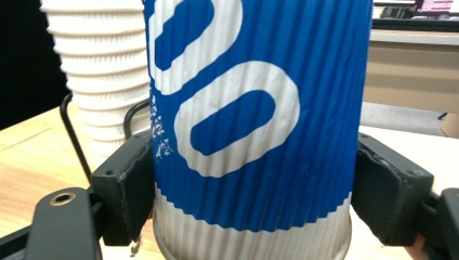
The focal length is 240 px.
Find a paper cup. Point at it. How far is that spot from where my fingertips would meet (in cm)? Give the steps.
Where the fingertips would meet: pixel (247, 147), depth ≈ 11.2 cm
Paper cup: pixel (257, 74), depth ≈ 5.2 cm
Forward = object depth − fingertip depth = 5.2 − 11.2 = -6.0 cm
Right of the fingertips ≈ -0.3 cm
Down from the fingertips ≈ -2.1 cm
Straight-line distance = √(forward² + right² + down²) = √((-6.0)² + (-0.3)² + (-2.1)²) = 6.4 cm
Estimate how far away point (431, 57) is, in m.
1.191
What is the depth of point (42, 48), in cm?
107.5
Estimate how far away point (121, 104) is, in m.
0.207
